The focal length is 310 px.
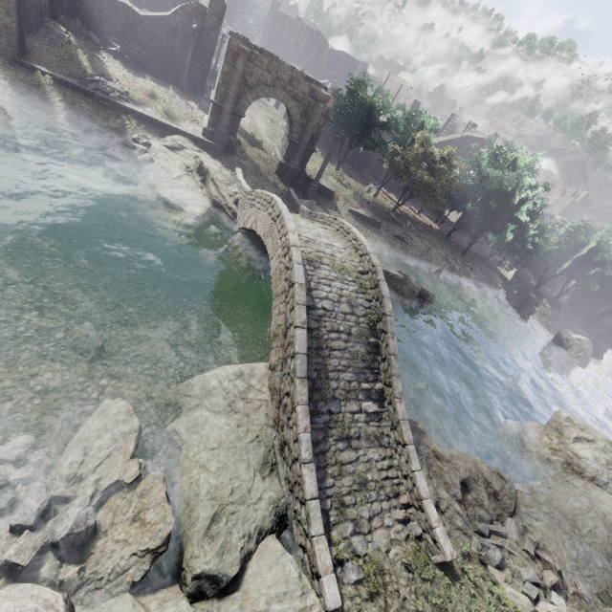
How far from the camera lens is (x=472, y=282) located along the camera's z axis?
36250mm

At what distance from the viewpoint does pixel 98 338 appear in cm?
940

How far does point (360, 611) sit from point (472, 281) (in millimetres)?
36451

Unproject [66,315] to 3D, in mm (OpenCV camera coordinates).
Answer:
(-7749, 294, 9898)

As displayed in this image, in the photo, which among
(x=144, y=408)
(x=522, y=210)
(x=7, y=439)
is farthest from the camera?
(x=522, y=210)

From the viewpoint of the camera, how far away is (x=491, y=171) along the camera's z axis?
33.6 metres

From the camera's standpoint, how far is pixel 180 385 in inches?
379

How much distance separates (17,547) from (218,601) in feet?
11.7

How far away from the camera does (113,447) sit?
276 inches

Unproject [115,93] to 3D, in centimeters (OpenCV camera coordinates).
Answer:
(-1166, -1300, 1870)

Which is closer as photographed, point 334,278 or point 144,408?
point 144,408

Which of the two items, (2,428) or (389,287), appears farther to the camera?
(389,287)

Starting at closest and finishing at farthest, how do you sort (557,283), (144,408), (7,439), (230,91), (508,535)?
(7,439) → (144,408) → (508,535) → (230,91) → (557,283)

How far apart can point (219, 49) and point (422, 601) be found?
48.8m

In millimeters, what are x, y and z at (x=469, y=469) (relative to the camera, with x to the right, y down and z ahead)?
(5971, 5971, 11141)

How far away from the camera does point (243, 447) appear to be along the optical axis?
8.07m

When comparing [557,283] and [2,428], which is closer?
[2,428]

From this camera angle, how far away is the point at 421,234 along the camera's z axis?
35.4m

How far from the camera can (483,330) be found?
29.5 m

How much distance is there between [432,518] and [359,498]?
81.9 inches

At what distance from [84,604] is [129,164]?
17.7 m

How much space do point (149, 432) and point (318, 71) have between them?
72880 millimetres

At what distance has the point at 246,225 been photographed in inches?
598
